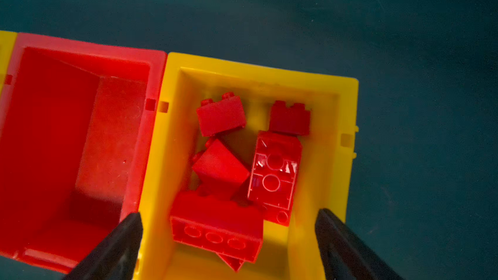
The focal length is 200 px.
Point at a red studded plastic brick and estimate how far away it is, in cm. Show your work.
Pixel: (213, 225)
Endpoints: (170, 212), (262, 237)
Span in the image = sqrt((262 - 170)^2 + (237 - 212)^2) = 95 px
Real span ≈ 6.2 cm
Depth = focal length * real span / span in the image = 200 * 6.2 / 95 = 13.1 cm
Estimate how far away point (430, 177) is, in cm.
17.1
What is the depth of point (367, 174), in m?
0.177
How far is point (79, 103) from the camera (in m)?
0.193
